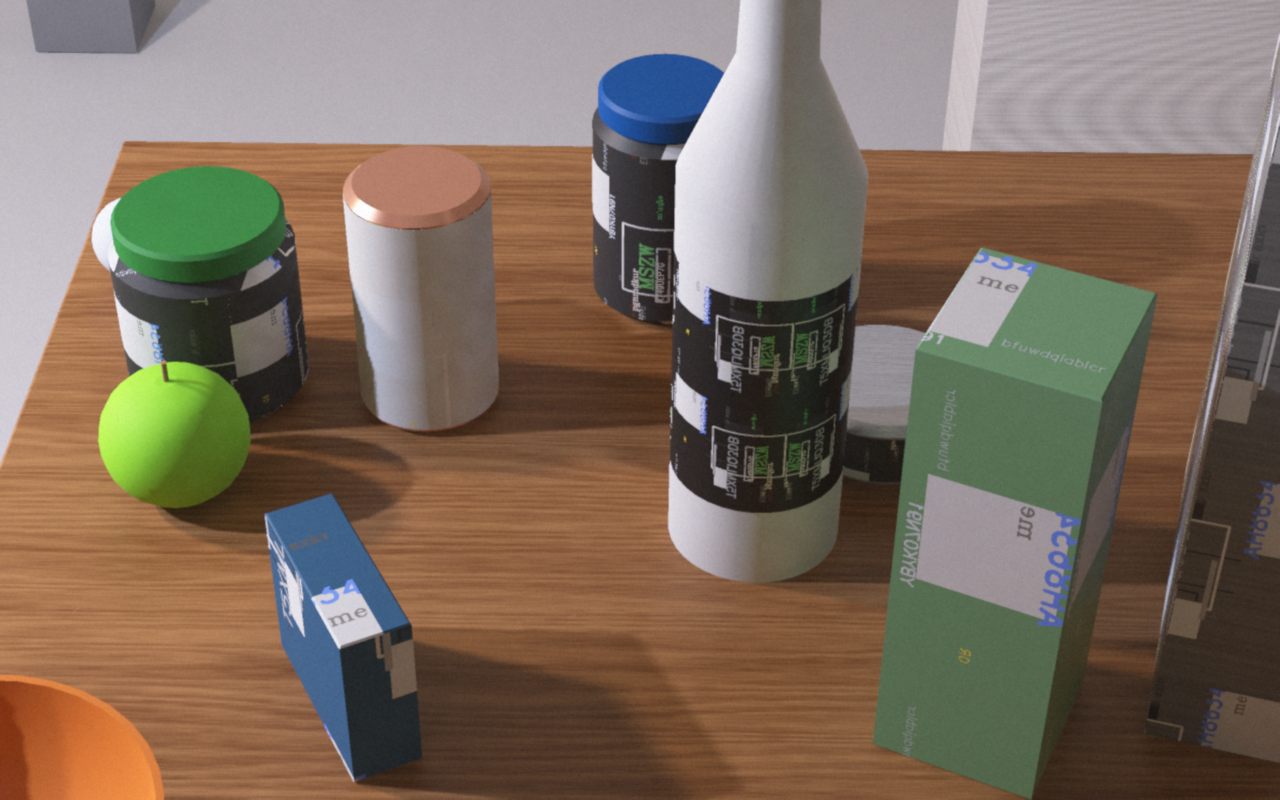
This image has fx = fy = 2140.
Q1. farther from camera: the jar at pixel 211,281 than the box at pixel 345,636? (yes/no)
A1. Yes.

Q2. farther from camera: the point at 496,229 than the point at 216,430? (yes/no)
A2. Yes.

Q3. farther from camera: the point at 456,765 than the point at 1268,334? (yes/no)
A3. Yes.

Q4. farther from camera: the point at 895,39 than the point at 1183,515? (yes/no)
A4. Yes.

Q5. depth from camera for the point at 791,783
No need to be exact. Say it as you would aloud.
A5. Eighty-four centimetres.

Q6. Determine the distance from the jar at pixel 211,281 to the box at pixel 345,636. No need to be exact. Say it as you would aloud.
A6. Twenty-three centimetres.

